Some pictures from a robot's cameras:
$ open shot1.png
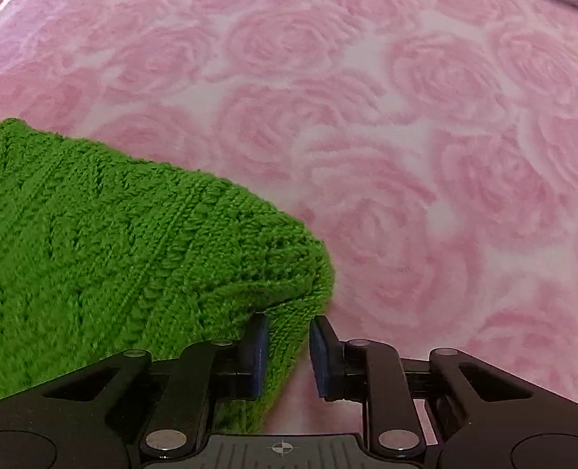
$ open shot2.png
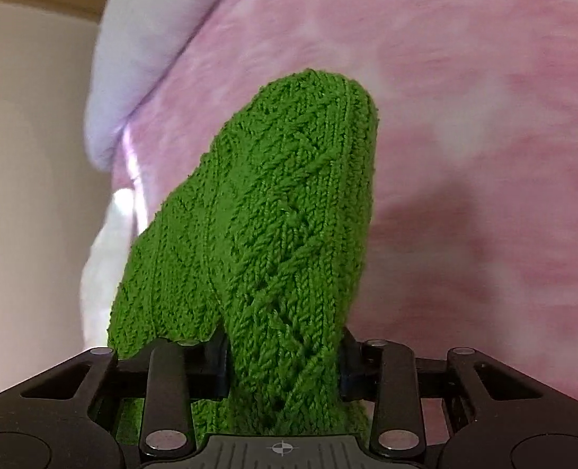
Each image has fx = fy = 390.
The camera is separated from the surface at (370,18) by 32.7 centimetres.
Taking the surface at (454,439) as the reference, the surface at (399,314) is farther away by 22.3 centimetres.
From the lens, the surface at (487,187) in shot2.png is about 23.1 centimetres away.
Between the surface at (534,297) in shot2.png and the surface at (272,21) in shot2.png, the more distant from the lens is the surface at (272,21) in shot2.png.
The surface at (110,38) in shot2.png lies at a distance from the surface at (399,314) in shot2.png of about 90.5 centimetres.
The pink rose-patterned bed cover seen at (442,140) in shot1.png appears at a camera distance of 25.0 centimetres.
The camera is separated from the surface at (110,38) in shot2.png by 79.9 centimetres.
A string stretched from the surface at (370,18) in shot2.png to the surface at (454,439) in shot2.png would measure 36.4 centimetres.
